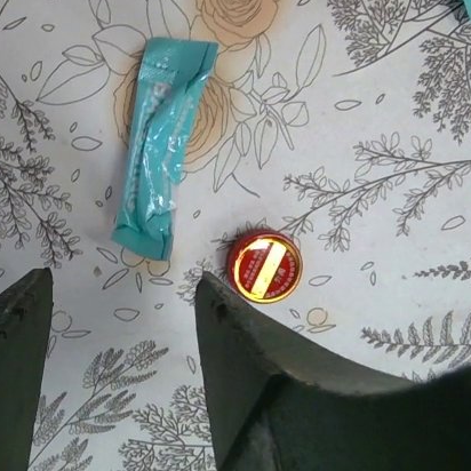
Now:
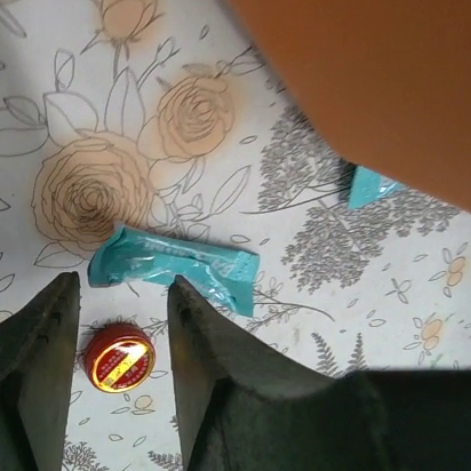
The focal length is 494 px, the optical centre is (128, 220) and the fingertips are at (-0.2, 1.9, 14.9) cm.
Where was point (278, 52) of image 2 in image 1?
out of view
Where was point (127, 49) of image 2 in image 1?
out of view
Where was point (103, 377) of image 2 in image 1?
[250, 287]
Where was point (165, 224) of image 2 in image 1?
[254, 114]
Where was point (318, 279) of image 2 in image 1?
out of view
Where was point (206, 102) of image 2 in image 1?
out of view
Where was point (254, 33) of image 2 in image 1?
out of view
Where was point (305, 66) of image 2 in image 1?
out of view
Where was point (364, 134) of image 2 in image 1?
out of view
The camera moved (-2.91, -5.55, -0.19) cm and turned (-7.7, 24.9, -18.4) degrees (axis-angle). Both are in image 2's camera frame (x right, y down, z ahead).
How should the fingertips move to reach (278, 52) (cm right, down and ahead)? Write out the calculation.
Same point in image 1: out of view, so can't triangulate
Estimated depth ≈ 13.7 cm
Right of the camera = (x - centre x) × depth / focal length = (278 - 128) × 13.7 / 494 = 4.2 cm
Down from the camera = (y - centre y) × depth / focal length = (52 - 220) × 13.7 / 494 = -4.7 cm
From the fingertips = (right, down, depth) - fingertips = (4.2, -4.7, 13.7) - (-0.2, 1.9, 14.9) = (4.4, -6.6, -1.2) cm
If I closed now, would that point be between the fingertips? no
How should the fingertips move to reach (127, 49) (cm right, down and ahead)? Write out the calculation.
Same point in image 1: out of view, so can't triangulate
Estimated depth ≈ 14.0 cm
Right of the camera = (x - centre x) × depth / focal length = (127 - 128) × 14.0 / 494 = 0.0 cm
Down from the camera = (y - centre y) × depth / focal length = (49 - 220) × 14.0 / 494 = -4.8 cm
From the fingertips = (right, down, depth) - fingertips = (0.0, -4.8, 14.0) - (-0.2, 1.9, 14.9) = (0.2, -6.7, -0.9) cm
If I closed now, would that point be between the fingertips? no
